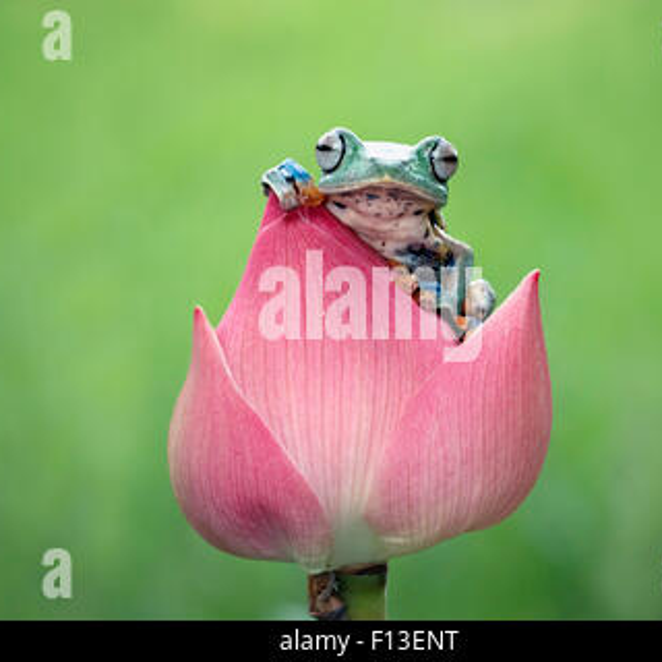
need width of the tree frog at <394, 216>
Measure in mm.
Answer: 26
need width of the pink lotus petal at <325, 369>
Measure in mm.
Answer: 43
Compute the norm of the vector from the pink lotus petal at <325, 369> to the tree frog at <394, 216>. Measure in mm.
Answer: 35
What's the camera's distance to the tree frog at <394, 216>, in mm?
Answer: 315
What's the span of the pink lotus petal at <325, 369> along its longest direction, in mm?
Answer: 70
